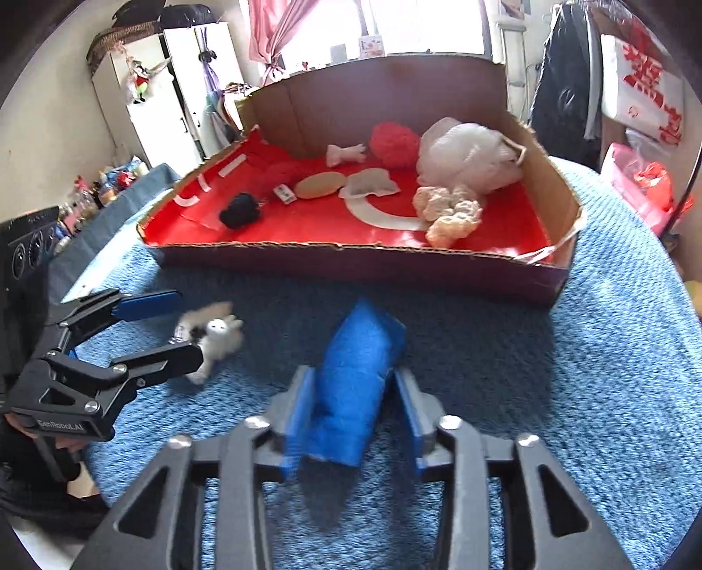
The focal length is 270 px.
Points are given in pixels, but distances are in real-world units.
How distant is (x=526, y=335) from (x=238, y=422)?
164 millimetres

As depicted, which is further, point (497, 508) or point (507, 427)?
point (507, 427)

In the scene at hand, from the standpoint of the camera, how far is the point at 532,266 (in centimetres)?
10.5

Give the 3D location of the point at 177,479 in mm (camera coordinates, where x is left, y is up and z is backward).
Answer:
(47, -46, -49)

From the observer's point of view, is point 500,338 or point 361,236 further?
point 361,236

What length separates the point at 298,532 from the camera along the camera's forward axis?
8.4 centimetres

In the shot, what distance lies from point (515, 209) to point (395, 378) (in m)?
0.165

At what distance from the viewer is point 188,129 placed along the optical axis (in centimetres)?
121.9

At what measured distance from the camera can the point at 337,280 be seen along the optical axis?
16.9 centimetres

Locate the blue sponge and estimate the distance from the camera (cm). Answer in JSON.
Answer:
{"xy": [355, 376], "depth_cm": 10.9}

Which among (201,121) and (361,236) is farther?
(201,121)

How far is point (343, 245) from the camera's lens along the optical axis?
134 mm

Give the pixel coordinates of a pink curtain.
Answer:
(274,32)

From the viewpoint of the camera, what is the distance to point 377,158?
0.896 ft

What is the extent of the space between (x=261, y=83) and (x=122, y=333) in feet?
7.304

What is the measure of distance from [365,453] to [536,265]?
11.6 cm

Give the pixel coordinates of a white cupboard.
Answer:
(171, 101)

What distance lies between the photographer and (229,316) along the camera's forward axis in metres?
0.164

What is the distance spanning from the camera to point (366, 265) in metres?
0.144

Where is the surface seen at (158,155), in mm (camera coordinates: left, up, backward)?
(1171, 905, -1128)
